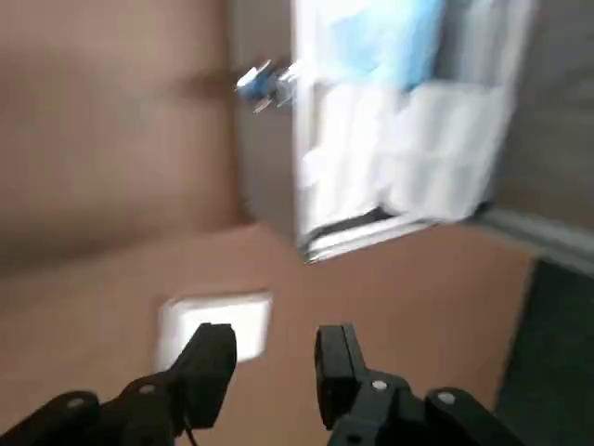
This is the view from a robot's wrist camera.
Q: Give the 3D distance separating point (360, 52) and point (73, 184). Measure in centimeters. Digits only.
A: 23.8
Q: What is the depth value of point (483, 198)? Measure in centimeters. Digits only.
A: 33.4
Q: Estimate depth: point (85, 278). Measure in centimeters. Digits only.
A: 30.4
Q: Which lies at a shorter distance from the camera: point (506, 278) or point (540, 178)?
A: point (540, 178)
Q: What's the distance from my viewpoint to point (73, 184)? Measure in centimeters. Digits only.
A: 27.5
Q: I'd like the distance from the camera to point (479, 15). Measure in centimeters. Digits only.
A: 26.9
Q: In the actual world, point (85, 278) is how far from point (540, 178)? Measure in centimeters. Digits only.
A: 39.0
